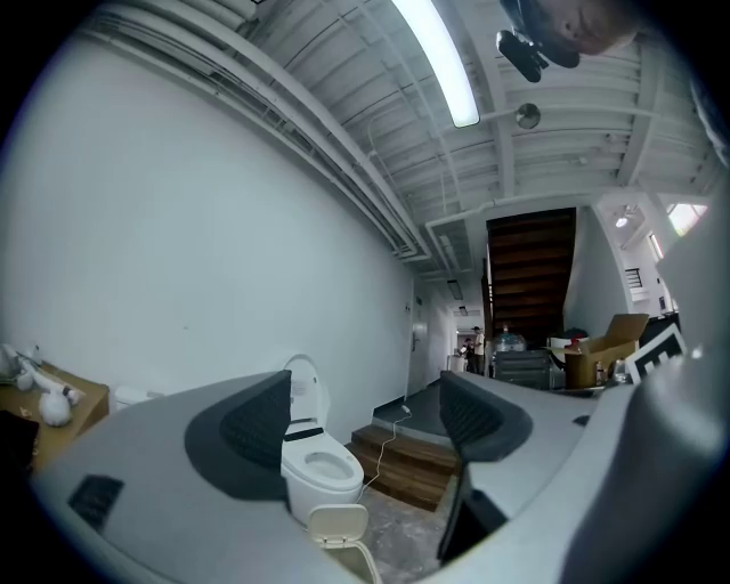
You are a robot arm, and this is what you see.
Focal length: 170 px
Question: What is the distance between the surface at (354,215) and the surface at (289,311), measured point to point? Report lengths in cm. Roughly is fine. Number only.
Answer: 130

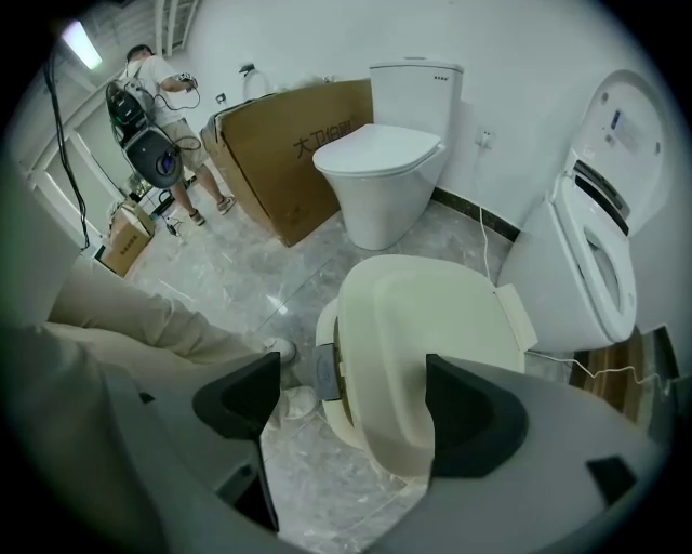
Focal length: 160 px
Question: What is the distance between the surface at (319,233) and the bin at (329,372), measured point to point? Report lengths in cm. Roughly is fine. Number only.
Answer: 78

